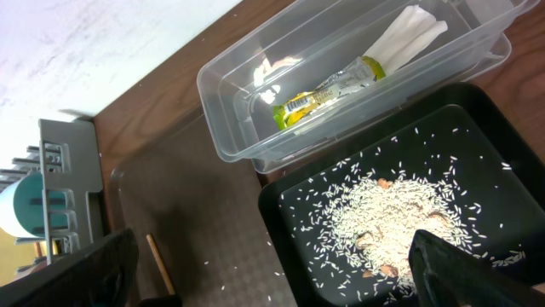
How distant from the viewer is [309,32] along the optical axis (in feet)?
1.188

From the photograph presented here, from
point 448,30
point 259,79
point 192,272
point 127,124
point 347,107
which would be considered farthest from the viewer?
point 127,124

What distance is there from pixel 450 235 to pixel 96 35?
552 millimetres

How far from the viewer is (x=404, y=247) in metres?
0.300

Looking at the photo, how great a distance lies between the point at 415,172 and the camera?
308 mm

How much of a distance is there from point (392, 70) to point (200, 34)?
1.111 feet

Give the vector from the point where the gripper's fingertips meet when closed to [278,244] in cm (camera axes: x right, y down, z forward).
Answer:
(1.1, 8.0, 25.1)

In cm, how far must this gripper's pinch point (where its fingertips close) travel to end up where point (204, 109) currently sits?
25.6

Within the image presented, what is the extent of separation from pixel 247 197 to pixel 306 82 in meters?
0.182

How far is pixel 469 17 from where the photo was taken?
304mm

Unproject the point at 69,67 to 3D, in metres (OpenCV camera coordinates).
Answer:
(-0.340, -0.143, 0.463)

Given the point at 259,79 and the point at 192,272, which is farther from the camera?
the point at 192,272

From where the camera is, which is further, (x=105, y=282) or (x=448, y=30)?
(x=448, y=30)

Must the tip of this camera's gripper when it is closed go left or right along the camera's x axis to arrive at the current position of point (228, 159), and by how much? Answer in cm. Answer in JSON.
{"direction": "left", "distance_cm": 4.5}

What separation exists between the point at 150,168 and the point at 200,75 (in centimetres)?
23.9

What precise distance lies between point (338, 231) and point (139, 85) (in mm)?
458

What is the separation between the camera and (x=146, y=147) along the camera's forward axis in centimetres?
50.5

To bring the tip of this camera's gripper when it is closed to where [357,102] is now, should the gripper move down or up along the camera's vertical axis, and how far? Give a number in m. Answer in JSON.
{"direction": "up", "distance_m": 0.083}

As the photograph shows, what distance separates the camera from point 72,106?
0.544 metres

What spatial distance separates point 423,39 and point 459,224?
0.667 ft

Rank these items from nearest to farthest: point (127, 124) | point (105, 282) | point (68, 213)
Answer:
point (105, 282) → point (68, 213) → point (127, 124)

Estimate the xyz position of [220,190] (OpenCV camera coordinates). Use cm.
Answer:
(-7.4, 5.8, 41.9)

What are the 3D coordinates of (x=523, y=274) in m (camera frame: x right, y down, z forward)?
(0.238, 0.114, 0.257)

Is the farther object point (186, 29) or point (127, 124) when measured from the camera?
point (127, 124)

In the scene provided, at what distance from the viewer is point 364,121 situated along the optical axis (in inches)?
13.33

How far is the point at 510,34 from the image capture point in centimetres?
29.4

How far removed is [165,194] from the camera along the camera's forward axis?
46.6 cm
